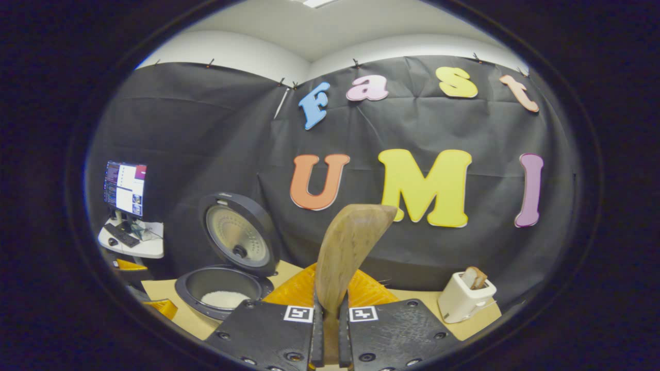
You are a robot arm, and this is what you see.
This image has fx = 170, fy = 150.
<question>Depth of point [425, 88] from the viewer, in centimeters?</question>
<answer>~50.1 cm.</answer>
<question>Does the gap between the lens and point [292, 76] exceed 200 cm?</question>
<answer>No.</answer>
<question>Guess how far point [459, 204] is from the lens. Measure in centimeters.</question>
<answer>~44.5 cm.</answer>
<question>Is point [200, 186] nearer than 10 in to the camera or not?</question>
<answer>No.</answer>
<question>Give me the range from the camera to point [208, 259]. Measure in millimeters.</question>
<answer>~821 mm.</answer>
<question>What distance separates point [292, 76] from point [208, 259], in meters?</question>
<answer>~1.705 m.</answer>
